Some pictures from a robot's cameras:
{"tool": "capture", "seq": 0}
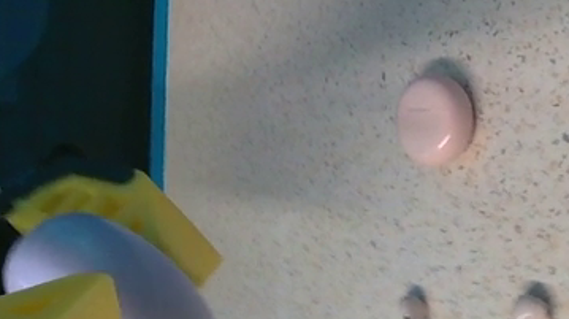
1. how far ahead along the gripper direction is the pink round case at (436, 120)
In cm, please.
21.2
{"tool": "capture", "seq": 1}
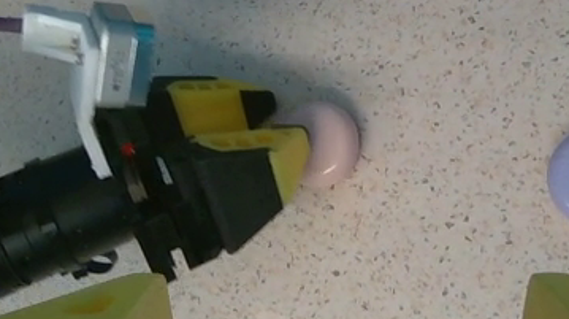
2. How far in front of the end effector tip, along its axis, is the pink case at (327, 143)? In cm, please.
22.2
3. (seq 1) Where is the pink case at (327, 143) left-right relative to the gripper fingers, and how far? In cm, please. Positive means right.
-0.8
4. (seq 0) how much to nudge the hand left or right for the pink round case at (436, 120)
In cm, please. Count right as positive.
5.0
